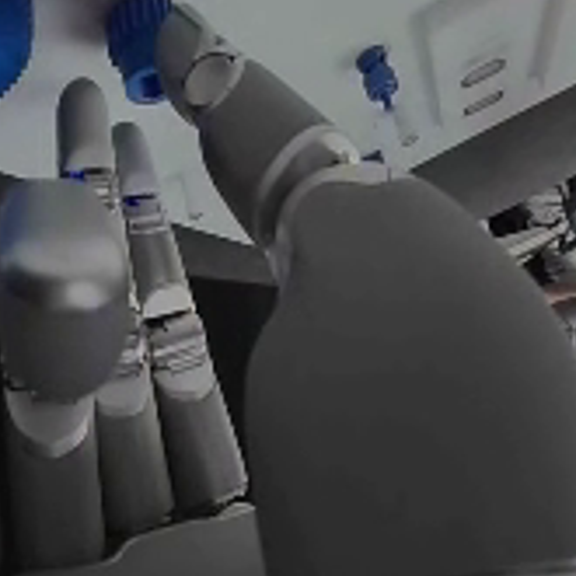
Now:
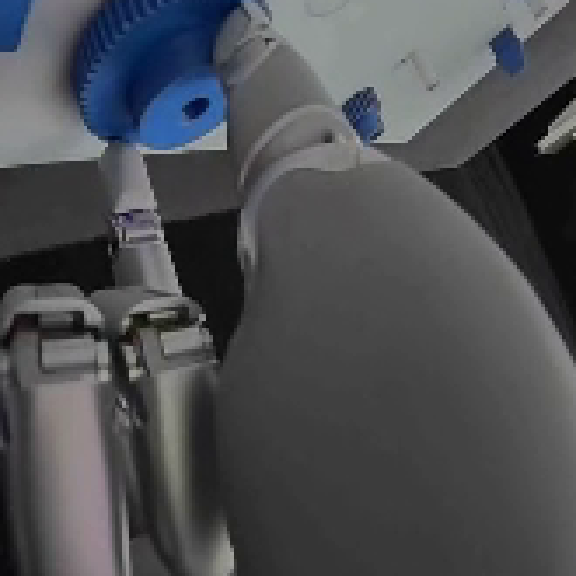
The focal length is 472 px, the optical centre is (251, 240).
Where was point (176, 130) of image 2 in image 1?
out of view
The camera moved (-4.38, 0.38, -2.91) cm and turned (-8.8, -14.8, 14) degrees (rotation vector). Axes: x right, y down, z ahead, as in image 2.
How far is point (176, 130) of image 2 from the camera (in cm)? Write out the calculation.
Match in image 1: out of view, so can't triangulate
Depth by eye ≈ 13.3 cm
